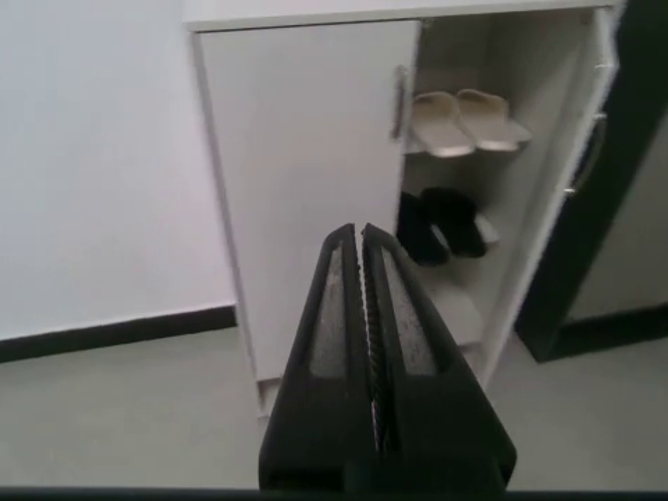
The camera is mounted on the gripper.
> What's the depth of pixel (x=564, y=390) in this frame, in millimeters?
951 millimeters
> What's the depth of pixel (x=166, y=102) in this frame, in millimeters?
711 millimeters
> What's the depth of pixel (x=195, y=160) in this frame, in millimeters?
774 millimeters
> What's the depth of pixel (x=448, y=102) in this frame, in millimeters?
675 millimeters
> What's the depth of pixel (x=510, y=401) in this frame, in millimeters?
930 millimeters
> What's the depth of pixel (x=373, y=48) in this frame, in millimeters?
477 millimeters
